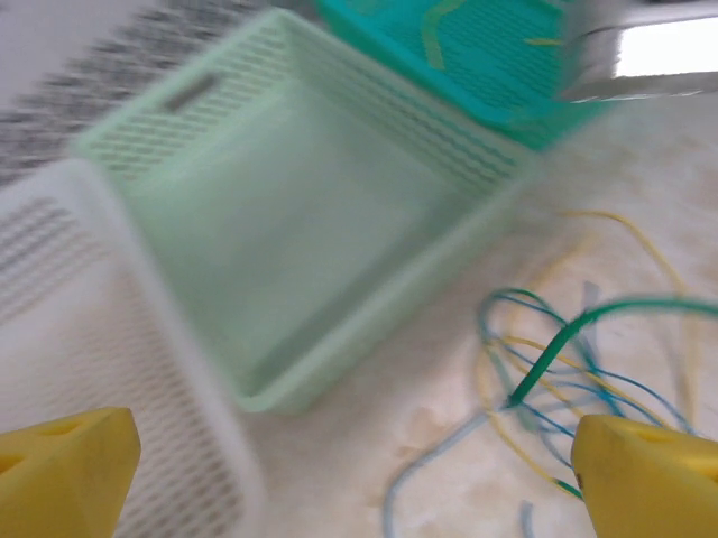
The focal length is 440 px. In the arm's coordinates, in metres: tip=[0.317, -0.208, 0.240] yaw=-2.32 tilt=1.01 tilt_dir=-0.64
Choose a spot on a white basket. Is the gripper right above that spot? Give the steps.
White basket: pixel (85, 346)
Where the gripper would land: (413, 506)
Offset right in the image: about -0.279 m
Offset up in the image: about 0.125 m
Image right, in the arm's axes = (cos(yaw), sin(yaw)) = (cos(-2.32), sin(-2.32)) = (-0.681, -0.732)
Image up, in the arm's axes = (-sin(yaw), cos(yaw)) = (0.732, -0.681)
Move = offset right * image right + offset up * image up = -0.279 * (-0.681, -0.732) + 0.125 * (0.732, -0.681) = (0.281, 0.119) m
Target = tip + move = (0.317, -0.208) + (0.281, 0.119) = (0.598, -0.089) m
Length of the move = sqrt(0.281^2 + 0.119^2) = 0.305 m
Lined up (within 0.02 m)? 0.305 >= 0.02, so no
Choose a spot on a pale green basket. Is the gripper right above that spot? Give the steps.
Pale green basket: pixel (303, 193)
Where the gripper would land: (413, 506)
Offset right in the image: about -0.088 m
Offset up in the image: about 0.269 m
Image right, in the arm's axes = (cos(yaw), sin(yaw)) = (cos(-2.32), sin(-2.32)) = (-0.681, -0.732)
Image up, in the arm's axes = (-sin(yaw), cos(yaw)) = (0.732, -0.681)
Move = offset right * image right + offset up * image up = -0.088 * (-0.681, -0.732) + 0.269 * (0.732, -0.681) = (0.257, -0.119) m
Target = tip + move = (0.317, -0.208) + (0.257, -0.119) = (0.574, -0.327) m
Length of the move = sqrt(0.257^2 + (-0.119)^2) = 0.283 m
Lined up (within 0.02 m)? 0.283 >= 0.02, so no
